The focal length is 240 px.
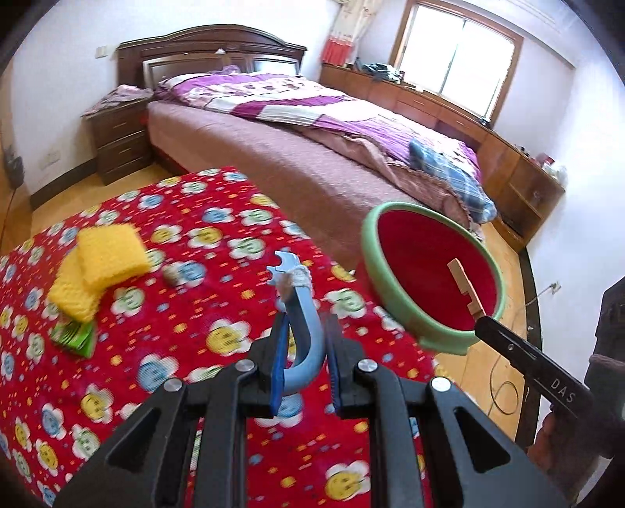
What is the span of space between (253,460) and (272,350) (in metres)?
0.120

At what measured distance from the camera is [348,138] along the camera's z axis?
752 mm

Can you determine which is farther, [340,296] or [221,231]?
[221,231]

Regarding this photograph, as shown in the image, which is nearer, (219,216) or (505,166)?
(219,216)

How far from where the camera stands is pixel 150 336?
17.2 centimetres

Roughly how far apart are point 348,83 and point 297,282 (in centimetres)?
334.6

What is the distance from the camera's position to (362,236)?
0.287 m

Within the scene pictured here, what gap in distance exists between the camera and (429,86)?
7.553 feet

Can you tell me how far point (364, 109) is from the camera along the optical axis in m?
1.466

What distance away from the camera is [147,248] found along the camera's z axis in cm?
23.6

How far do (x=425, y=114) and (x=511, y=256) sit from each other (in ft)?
6.013

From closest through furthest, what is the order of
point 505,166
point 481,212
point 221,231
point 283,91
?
point 221,231, point 481,212, point 283,91, point 505,166

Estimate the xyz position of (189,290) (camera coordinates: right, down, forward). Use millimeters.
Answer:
(-119, 32, 215)

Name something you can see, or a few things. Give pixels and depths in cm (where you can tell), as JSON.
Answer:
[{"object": "green wrapper", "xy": [74, 335]}, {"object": "bed", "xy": [296, 156], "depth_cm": 74.3}, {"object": "nightstand", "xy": [116, 136]}, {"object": "bright window", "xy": [457, 58]}, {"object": "red flowered cloth", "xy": [187, 281], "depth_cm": 22.0}]

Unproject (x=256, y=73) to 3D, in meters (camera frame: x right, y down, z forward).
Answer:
(-0.460, -1.601, 1.589)

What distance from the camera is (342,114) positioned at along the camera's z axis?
3.834 feet

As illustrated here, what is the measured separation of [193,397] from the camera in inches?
2.58

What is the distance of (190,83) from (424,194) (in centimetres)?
151.5
